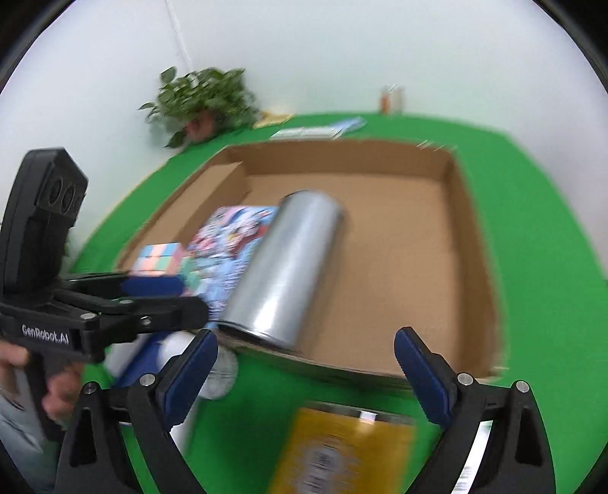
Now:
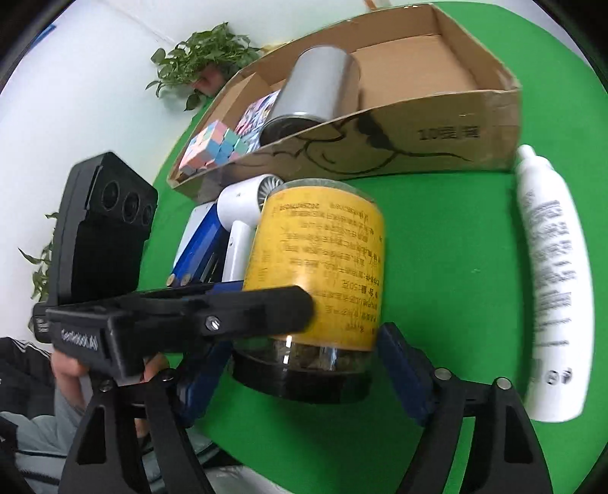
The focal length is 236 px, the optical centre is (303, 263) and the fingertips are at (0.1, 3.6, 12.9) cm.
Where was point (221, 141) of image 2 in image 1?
[175, 274]
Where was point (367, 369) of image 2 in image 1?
out of view
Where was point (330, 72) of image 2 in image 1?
[314, 244]
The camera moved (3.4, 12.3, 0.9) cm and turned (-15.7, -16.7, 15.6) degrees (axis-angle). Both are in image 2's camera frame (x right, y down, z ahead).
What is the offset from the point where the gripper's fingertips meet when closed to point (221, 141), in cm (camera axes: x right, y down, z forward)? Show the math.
In image 1: (175, 274)
Lens distortion: too large to triangulate
Depth ≈ 27.1 cm
Right of the camera ≈ -11.0 cm
Down from the camera ≈ -16.3 cm
Offset = (right, down, depth) - fingertips = (-11.0, -16.3, 27.1) - (0.1, 3.6, 12.9) = (-11.1, -19.9, 14.2) cm
Between the fingers? no
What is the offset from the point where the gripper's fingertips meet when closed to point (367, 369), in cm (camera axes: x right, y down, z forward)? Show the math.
In image 1: out of view, so can't triangulate
Depth ≈ 11.2 cm
Right of the camera ≈ 3.3 cm
Down from the camera ≈ 5.6 cm
Offset = (right, down, depth) - fingertips = (3.3, 5.6, 11.2) - (0.1, 3.6, 12.9) = (3.2, 2.0, -1.7) cm
Between the fingers? maybe
